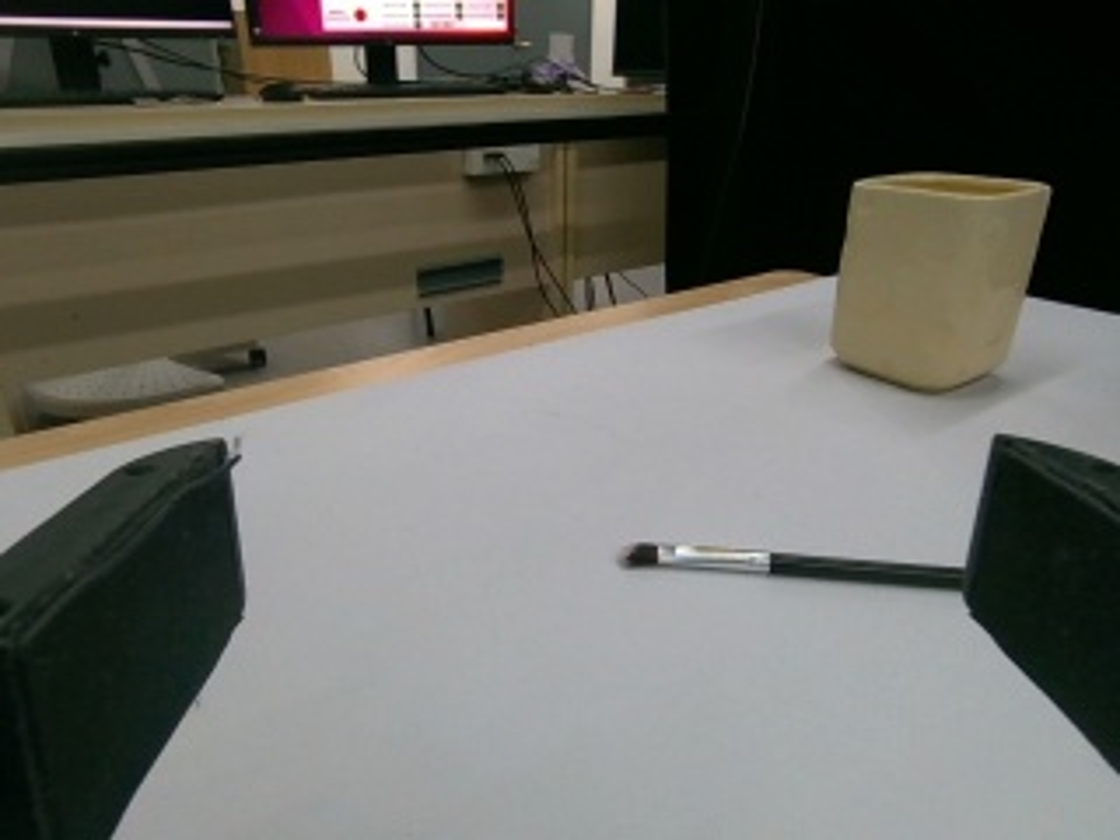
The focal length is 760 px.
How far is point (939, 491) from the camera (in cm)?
33.1
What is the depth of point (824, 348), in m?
0.504
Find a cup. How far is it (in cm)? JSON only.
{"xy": [936, 278], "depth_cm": 40.0}
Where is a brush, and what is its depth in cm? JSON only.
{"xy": [796, 565], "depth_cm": 27.7}
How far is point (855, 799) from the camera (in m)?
0.191
